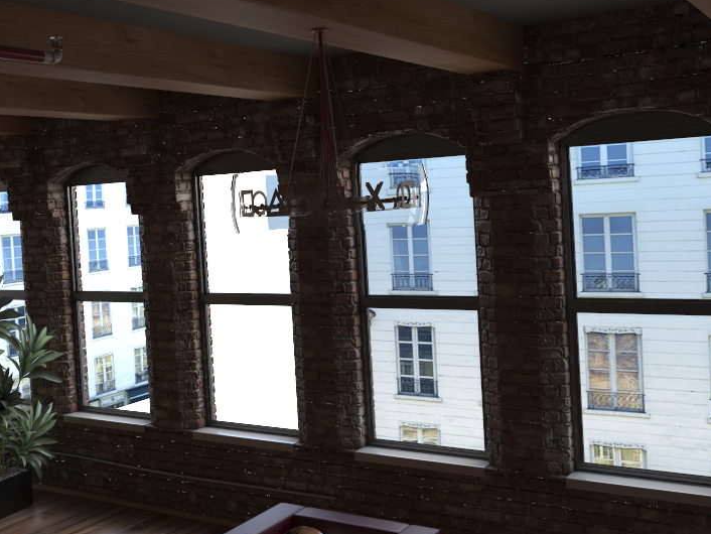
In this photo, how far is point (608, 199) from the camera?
5364mm

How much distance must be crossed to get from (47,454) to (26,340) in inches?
38.7

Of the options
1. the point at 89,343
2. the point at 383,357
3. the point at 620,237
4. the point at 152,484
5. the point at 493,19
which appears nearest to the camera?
the point at 493,19

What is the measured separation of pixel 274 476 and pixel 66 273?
2.67 meters

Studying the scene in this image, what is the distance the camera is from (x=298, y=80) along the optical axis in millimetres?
5839

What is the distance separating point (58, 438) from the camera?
7.77 meters

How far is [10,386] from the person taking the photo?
7247 millimetres

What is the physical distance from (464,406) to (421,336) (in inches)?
21.2

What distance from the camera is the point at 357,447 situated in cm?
628

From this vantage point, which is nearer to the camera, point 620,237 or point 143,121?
point 620,237

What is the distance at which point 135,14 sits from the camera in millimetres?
4282

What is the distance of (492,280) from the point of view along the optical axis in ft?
18.3

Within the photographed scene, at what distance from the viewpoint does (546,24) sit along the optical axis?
205 inches

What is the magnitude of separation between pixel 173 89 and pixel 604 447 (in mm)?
3348

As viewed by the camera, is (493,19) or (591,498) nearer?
(493,19)

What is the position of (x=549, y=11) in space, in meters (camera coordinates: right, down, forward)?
(1.06, -1.40, 4.87)

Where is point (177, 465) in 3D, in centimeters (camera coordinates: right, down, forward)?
(-140, 157, 708)

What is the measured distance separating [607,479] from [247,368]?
277cm

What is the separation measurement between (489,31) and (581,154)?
104cm

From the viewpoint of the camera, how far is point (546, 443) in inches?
217

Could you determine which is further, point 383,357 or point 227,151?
point 227,151

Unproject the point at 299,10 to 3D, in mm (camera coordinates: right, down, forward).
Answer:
(-207, -949, 3254)

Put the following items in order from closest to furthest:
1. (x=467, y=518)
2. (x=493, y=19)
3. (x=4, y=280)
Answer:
1. (x=493, y=19)
2. (x=467, y=518)
3. (x=4, y=280)
